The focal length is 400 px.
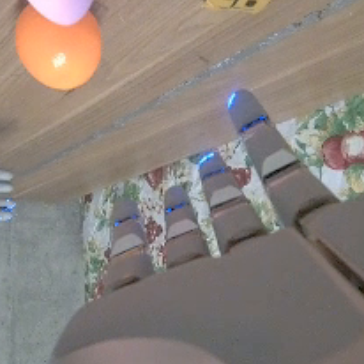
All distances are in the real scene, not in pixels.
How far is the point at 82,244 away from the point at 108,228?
0.432 ft

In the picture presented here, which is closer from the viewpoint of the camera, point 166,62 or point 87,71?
point 87,71

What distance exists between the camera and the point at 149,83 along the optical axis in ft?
1.713

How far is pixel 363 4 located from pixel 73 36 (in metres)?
0.301

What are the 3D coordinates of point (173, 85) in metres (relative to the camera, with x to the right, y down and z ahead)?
(-0.012, -0.122, 0.535)

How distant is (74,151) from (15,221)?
1.368 feet

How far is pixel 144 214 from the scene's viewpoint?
0.956 metres

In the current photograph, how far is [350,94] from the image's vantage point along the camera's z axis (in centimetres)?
63.7

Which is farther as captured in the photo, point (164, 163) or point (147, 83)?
point (164, 163)

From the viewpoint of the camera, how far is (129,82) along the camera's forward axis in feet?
1.679

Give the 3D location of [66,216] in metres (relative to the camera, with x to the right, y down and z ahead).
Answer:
(-0.335, 0.088, 1.135)

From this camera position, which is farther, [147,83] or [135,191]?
[135,191]

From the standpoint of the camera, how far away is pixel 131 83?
51.7 cm

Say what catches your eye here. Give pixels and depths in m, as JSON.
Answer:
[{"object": "orange", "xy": [59, 45], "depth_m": 0.321}]

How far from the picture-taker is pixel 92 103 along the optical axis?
561 mm

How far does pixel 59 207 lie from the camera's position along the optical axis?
1129 millimetres

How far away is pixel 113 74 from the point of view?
48.9 cm

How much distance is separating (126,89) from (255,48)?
0.177 metres
